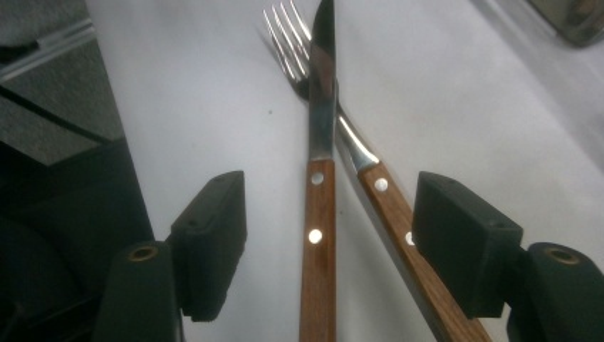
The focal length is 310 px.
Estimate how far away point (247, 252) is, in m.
0.151
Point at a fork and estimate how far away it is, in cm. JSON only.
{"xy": [453, 328], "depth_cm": 12.4}
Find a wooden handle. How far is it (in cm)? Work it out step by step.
Pixel: (318, 298)
Edges: (304, 250), (334, 250)
Size in pixels = 334 - 304 = 30 px
Actual size: about 1.3 cm
Depth = focal length * actual size / size in pixels = 310 * 1.3 / 30 = 13.4 cm
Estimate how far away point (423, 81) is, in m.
0.167
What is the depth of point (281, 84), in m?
0.175
